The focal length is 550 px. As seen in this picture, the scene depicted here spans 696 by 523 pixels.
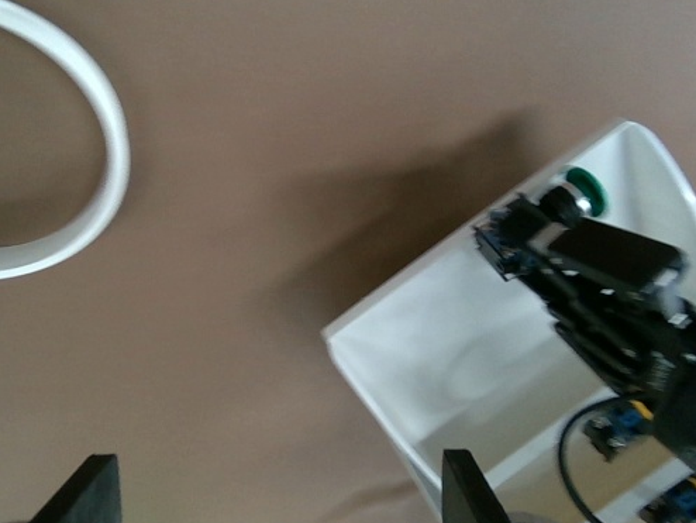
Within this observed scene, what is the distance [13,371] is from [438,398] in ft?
1.092

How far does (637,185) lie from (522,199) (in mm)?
133

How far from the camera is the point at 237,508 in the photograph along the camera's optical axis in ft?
1.908

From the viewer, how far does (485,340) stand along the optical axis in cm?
45.9

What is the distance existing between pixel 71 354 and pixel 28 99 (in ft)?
0.625

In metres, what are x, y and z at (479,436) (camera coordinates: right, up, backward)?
(0.109, -0.146, -0.462)

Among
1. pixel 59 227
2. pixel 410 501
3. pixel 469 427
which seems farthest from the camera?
pixel 410 501

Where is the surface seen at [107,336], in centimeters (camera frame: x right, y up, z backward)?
(-17.9, -5.6, -39.7)

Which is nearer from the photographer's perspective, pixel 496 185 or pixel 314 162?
pixel 314 162

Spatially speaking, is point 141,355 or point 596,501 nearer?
point 596,501

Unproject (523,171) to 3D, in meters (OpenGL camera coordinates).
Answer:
(0.150, 0.077, -0.475)

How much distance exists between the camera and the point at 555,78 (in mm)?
434

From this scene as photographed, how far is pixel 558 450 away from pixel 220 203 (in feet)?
0.979

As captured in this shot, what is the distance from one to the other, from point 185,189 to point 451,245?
0.189 m

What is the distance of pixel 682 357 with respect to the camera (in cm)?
27.6

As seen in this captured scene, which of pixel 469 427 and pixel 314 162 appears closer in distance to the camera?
pixel 314 162

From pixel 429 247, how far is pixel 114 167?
26.9 cm

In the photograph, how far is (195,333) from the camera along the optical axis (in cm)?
42.9

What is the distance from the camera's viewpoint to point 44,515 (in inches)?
4.49

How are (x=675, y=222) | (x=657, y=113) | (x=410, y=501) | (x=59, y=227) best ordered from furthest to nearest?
(x=410, y=501), (x=657, y=113), (x=675, y=222), (x=59, y=227)

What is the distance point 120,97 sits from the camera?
312mm

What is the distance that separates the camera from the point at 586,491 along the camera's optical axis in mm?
403

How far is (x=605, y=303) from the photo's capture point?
304 mm
